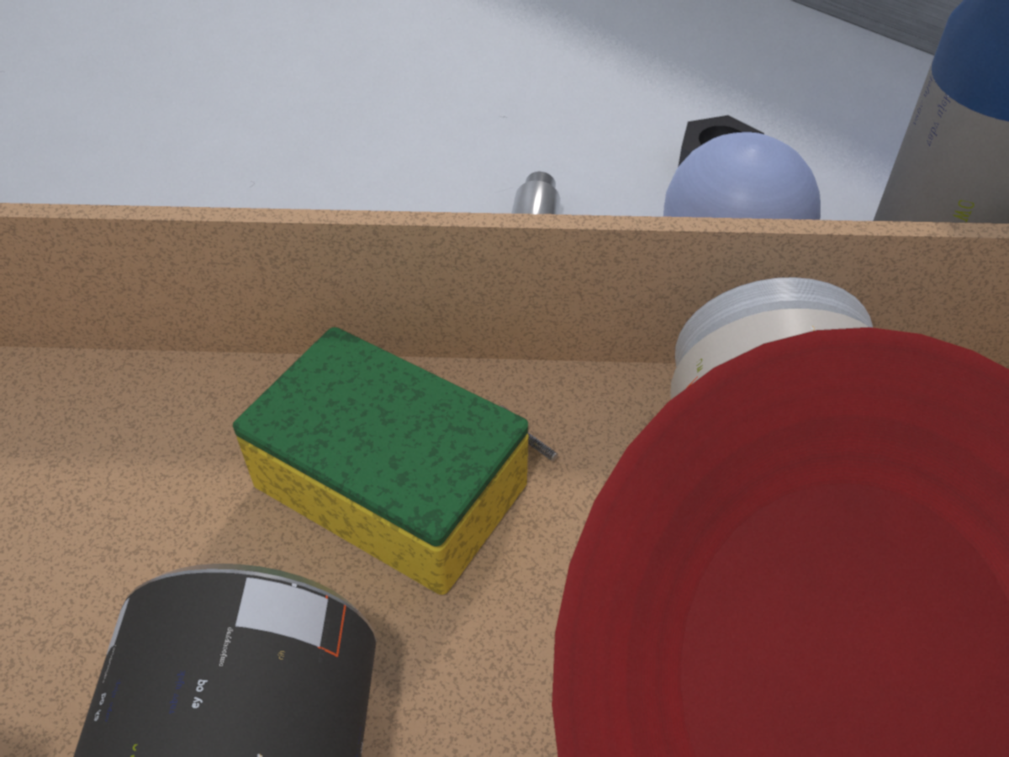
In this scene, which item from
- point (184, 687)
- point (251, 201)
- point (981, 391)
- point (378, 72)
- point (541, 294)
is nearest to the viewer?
point (184, 687)

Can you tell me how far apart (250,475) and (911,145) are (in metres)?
0.285

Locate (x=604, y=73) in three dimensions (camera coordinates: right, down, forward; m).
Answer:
(0.058, -0.175, 0.551)

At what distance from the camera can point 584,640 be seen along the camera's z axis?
22.1 cm

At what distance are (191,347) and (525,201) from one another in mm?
162

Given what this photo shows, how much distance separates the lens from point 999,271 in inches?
14.02

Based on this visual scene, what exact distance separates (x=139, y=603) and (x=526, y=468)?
14.4 centimetres

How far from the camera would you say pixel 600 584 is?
22.5 centimetres

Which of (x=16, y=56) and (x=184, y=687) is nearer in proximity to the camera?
(x=184, y=687)

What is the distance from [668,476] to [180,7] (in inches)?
20.04

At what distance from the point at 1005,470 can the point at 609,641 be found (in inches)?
4.93

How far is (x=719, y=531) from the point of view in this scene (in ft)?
0.820

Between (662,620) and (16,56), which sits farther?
(16,56)

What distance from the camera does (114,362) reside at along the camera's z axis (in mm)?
403

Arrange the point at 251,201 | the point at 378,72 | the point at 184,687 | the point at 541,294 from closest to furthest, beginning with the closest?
1. the point at 184,687
2. the point at 541,294
3. the point at 251,201
4. the point at 378,72

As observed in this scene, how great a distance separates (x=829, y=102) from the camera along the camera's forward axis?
53.1 cm

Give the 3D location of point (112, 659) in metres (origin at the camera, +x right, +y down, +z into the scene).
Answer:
(-0.103, 0.074, 0.252)

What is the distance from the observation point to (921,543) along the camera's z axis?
264mm

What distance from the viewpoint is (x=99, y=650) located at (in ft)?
1.048

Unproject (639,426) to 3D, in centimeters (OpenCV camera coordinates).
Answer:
(5.4, 1.9, 38.0)

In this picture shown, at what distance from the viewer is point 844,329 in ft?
0.822

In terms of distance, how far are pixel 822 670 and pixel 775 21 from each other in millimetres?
457

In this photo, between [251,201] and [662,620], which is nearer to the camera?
[662,620]
